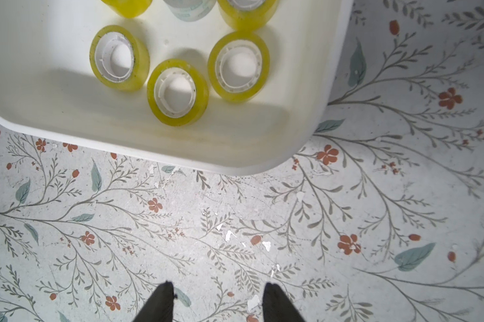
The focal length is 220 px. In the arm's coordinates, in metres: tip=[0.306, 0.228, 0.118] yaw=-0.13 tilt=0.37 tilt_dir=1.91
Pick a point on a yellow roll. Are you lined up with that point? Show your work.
Yellow roll: at (176, 84)
Going straight down, the gripper lands at: (244, 213)
Gap right in the image: about -0.061 m
Gap up in the image: about 0.108 m
Image right, in the arm's axes = (cos(yaw), sin(yaw)) = (cos(-0.13), sin(-0.13)) = (0.992, -0.130)
Image up, in the arm's axes = (-sin(yaw), cos(yaw)) = (0.130, 0.992)
Move = gap right * image right + gap up * image up = -0.061 * (0.992, -0.130) + 0.108 * (0.130, 0.992) = (-0.046, 0.115) m
New position = tip + move = (0.306, 0.228) + (-0.046, 0.115) = (0.260, 0.343) m
Length of the move = sqrt((-0.046)^2 + 0.115^2) = 0.124 m
Lined up (within 0.02 m)? 0.124 >= 0.02, so no
